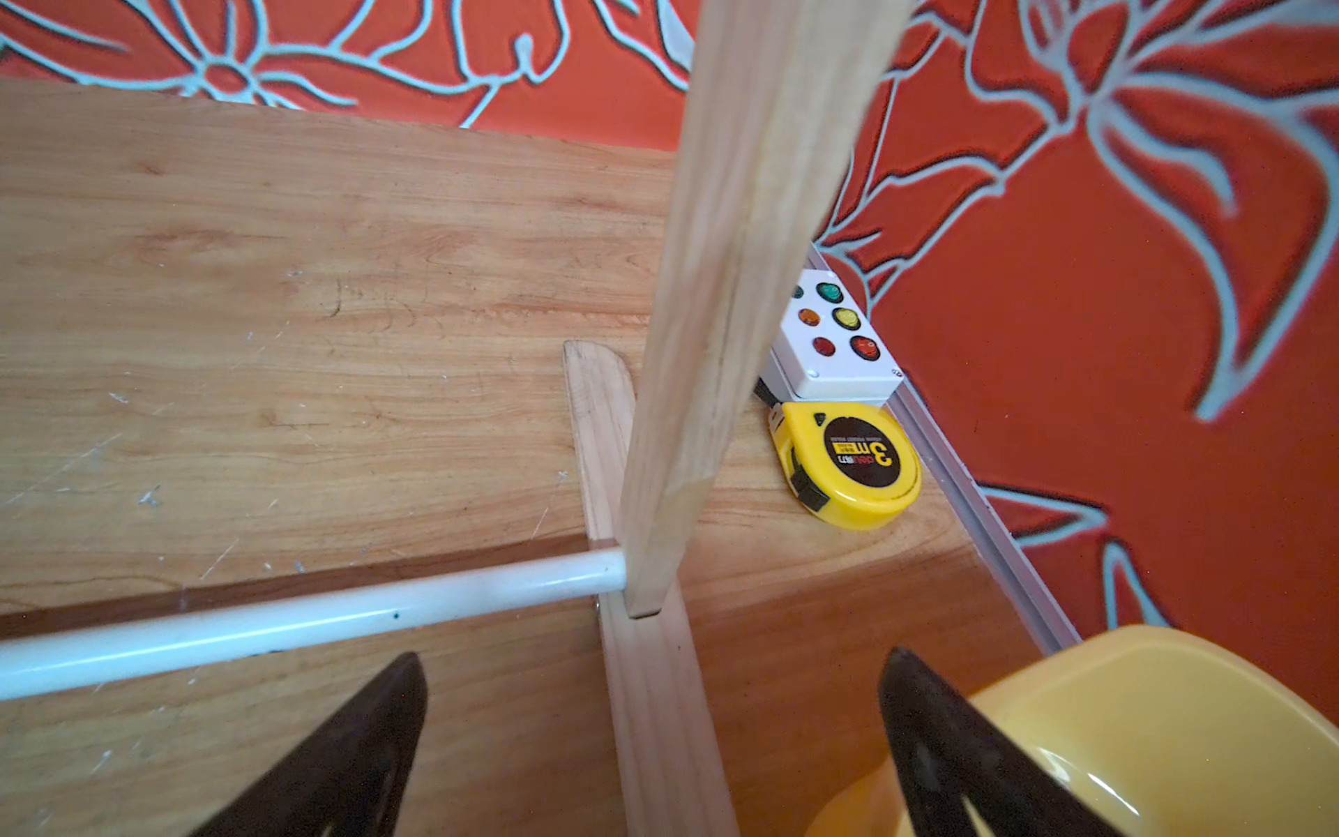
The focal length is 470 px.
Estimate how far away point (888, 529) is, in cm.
21.8
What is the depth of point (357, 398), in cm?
20.3
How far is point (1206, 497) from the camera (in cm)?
21.2
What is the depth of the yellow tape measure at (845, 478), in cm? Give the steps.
Physical size ≈ 5.5 cm
Endpoints: (845, 403), (845, 528)
Size in the image = 528 - 403 = 125 px
Distance = focal length · physical size / size in the image = 470 · 5.5 / 125 = 20.7 cm
